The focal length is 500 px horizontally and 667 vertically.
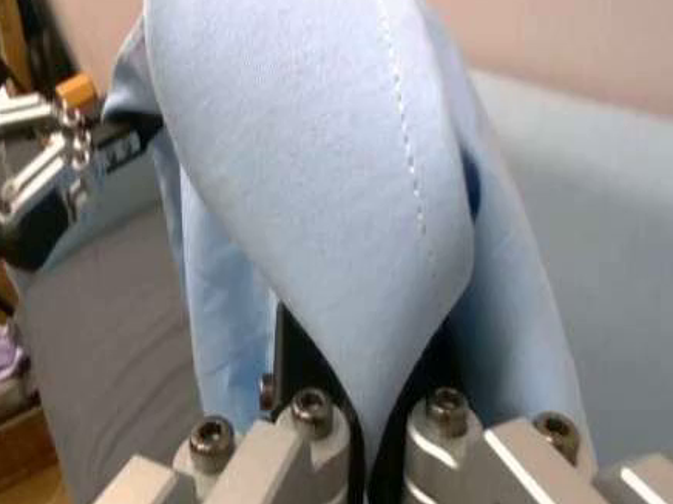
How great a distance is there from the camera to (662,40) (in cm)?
60.6

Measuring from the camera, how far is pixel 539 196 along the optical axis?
661mm

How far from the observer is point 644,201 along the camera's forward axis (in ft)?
1.856

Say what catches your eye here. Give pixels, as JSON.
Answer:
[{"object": "cloth", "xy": [318, 178]}]

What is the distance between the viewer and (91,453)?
2.734 feet

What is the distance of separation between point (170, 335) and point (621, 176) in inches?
31.48

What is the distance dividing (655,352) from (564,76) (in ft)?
0.974

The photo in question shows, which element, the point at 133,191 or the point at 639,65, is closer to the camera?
the point at 639,65

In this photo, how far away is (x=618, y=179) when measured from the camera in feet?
1.933

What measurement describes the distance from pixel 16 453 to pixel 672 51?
1.632 m

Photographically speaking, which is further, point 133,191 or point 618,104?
point 133,191

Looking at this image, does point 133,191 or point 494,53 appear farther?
point 133,191

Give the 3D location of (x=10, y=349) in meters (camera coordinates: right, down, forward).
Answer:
(-0.964, 0.214, 1.384)

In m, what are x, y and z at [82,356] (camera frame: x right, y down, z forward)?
(-0.544, 0.168, 1.019)

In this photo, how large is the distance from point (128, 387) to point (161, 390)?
7.7cm

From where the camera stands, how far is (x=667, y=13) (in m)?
0.593

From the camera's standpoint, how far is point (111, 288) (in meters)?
1.165

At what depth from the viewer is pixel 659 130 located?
60.4cm
